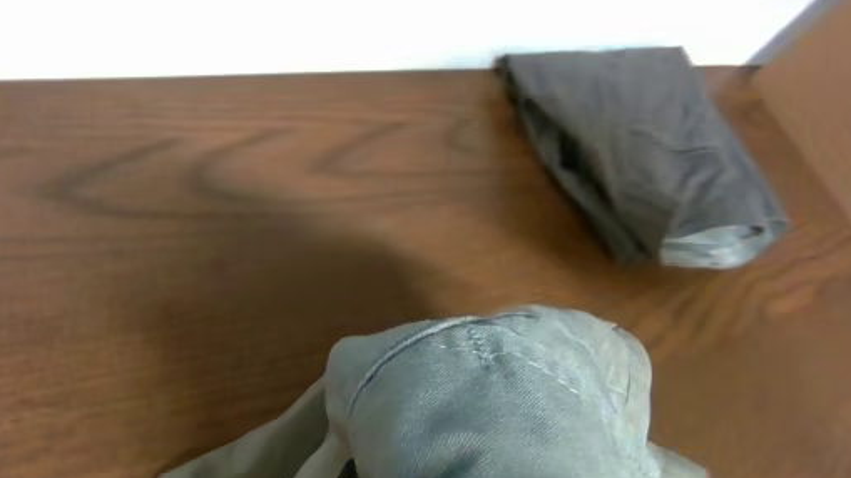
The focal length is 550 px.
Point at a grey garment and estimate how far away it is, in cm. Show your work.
Pixel: (642, 152)
Edge pixels: (578, 53), (716, 268)
Apparent span = √((716 - 578)² + (268 - 53)²) = 255 px
Physical span ≈ 26.3 cm
Distance from the camera = focal length · physical span / apparent span = 550 · 26.3 / 255 = 56.7 cm
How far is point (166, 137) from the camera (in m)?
0.420
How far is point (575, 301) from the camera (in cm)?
48.7
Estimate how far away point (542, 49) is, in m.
0.591
